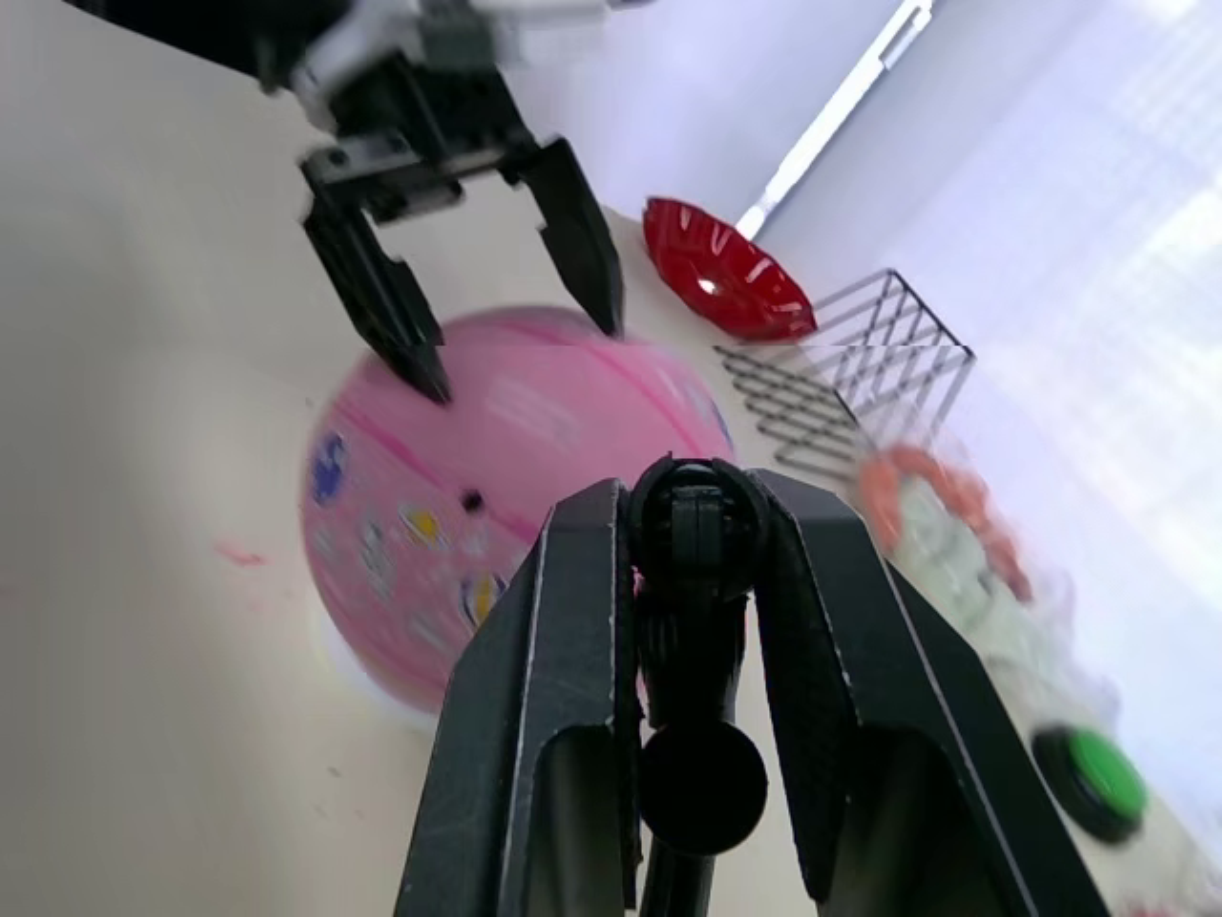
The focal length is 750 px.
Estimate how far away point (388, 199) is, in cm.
25.2
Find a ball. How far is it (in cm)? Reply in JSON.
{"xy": [430, 497], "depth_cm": 25.3}
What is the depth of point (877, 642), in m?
0.065
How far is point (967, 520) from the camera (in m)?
0.637
